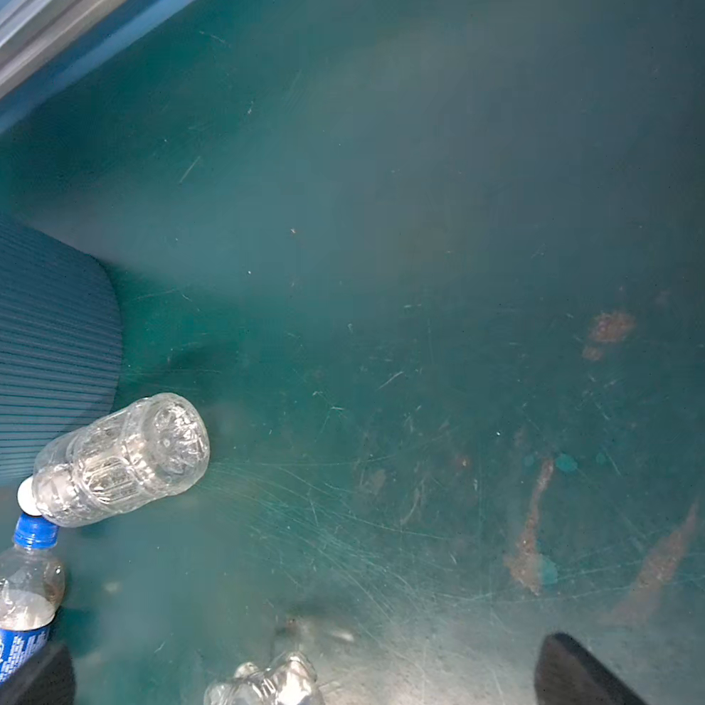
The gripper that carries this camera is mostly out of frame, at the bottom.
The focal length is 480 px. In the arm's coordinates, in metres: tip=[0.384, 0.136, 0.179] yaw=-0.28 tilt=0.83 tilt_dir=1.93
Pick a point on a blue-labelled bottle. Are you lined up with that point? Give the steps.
Blue-labelled bottle: at (21, 585)
Where the gripper would land if lowered straight down: (467, 553)
Gap right in the picture ≈ -0.319 m
Gap up in the picture ≈ -0.041 m
Picture right, in the arm's axes = (cos(yaw), sin(yaw)) = (cos(-0.28), sin(-0.28)) = (0.961, -0.276)
Picture up, in the arm's axes = (-sin(yaw), cos(yaw)) = (0.276, 0.961)
Move = gap right × picture right + gap up × picture up = -0.319 × (0.961, -0.276) + (-0.041) × (0.276, 0.961) = (-0.318, 0.049) m
Target = tip + move = (0.384, 0.136) + (-0.318, 0.049) = (0.066, 0.185) m
Distance to move = √((-0.318)² + 0.049²) = 0.322 m
Lined up (within 0.02 m)? 0.322 ≥ 0.02, so no
